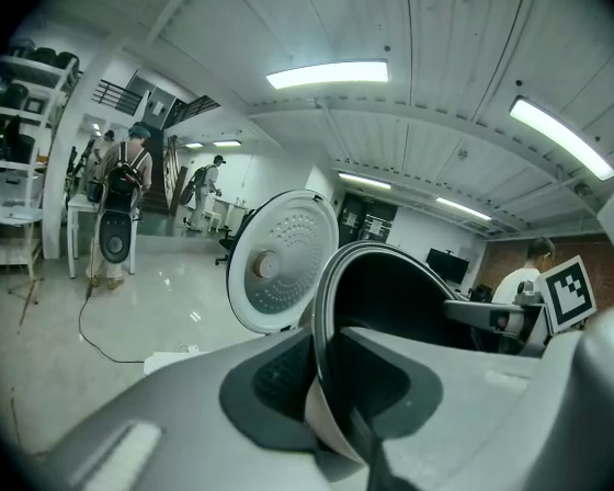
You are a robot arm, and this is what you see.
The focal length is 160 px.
The camera depth at the spot at pixel 466,208 is two hundred thirty-one centimetres.
The estimated depth of the spot at pixel 193,250 from the camera is two hundred eighty-one centimetres.
The offset in depth of the spot at pixel 241,197 relative to the spot at pixel 430,175 is one hundred fifty centimetres.
